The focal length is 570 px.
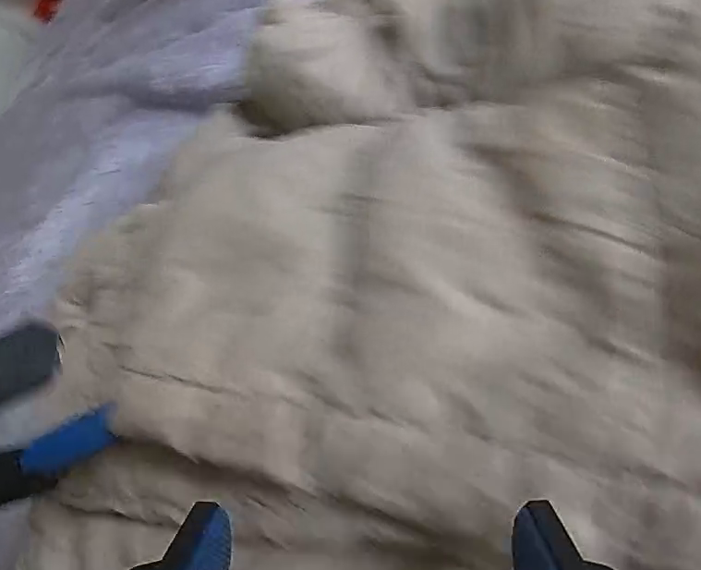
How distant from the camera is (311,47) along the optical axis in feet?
0.885

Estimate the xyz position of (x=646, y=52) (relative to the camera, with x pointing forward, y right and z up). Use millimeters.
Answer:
(188, 113, 95)

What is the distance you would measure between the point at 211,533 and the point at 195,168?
0.247 m

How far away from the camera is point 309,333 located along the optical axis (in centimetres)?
20.9

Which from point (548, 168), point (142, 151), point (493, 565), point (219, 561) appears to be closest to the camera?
point (219, 561)

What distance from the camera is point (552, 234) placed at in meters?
0.177

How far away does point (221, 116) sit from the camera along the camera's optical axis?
1.058 ft

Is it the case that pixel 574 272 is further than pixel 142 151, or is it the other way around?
pixel 142 151

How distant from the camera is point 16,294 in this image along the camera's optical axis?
52.8 centimetres

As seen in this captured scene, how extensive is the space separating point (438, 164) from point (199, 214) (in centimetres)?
12.7

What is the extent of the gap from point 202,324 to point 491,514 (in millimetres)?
145

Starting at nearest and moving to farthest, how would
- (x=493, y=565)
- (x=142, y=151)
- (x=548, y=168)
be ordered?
(x=493, y=565) < (x=548, y=168) < (x=142, y=151)

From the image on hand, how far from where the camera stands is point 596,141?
18.5 cm

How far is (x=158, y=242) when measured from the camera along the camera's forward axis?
0.942 ft

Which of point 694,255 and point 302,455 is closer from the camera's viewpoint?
point 694,255

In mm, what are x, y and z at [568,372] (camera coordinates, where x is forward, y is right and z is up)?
(159, 65, -25)

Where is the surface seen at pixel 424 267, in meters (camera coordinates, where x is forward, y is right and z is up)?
(0.193, 0.025, 0.006)

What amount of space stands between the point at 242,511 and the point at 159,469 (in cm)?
5.4

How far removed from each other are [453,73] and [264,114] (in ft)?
0.344

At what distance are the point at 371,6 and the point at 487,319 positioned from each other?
0.180m

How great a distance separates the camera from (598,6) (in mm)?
193

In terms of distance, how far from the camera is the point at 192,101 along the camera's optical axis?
0.454 m

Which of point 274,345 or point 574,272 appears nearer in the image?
point 574,272
